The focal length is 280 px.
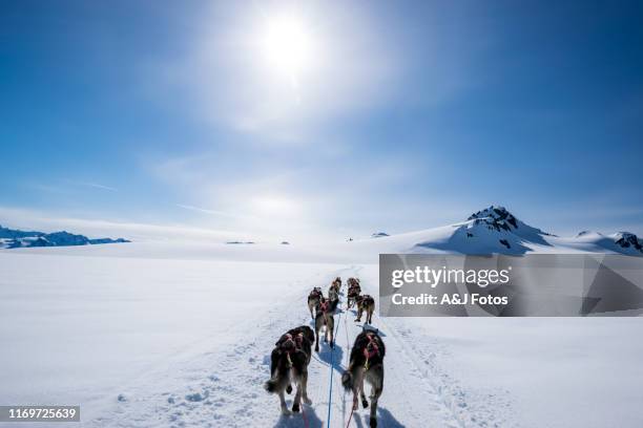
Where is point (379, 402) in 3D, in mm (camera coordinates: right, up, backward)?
(1178, -3810, -5645)

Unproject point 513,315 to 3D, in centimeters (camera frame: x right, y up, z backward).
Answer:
(949, -502, -1383)

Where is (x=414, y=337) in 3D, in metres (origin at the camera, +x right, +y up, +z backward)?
(3.38, -4.49, -10.16)

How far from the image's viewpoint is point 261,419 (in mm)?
4957

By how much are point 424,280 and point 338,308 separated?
6.78 m

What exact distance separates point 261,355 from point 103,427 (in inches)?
154

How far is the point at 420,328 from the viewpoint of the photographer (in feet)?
37.5

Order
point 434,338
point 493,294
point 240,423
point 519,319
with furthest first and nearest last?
1. point 493,294
2. point 519,319
3. point 434,338
4. point 240,423

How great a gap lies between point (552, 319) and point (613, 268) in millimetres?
8260

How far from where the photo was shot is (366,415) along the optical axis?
202 inches

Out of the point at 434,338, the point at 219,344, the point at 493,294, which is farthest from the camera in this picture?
the point at 493,294

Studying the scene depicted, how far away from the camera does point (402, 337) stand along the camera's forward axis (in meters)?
10.1

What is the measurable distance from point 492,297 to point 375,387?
13.3 m

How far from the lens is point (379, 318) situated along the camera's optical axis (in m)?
13.4

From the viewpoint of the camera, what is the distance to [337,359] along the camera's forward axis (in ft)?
26.2

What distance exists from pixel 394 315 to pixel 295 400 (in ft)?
33.1

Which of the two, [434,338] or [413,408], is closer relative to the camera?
[413,408]

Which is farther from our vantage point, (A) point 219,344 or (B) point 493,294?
(B) point 493,294

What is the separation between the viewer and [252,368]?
6926mm

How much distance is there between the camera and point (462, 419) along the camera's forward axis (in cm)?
512

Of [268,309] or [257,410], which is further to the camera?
[268,309]

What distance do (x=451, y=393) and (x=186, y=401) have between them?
538 cm

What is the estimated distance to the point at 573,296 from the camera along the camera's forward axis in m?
14.2
